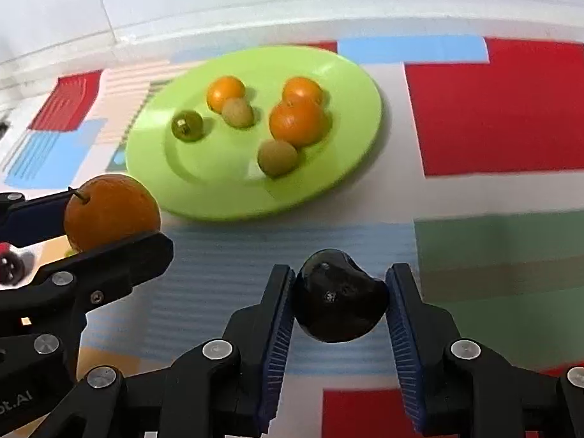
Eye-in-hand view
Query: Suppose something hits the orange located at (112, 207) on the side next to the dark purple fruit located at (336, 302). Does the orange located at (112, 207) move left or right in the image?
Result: Left.
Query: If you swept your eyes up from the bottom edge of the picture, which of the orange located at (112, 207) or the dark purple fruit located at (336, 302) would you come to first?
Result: The dark purple fruit.
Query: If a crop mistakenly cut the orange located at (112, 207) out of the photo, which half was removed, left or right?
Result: Left.
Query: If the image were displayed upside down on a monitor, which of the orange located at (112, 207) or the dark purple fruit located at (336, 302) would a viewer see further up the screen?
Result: The dark purple fruit.
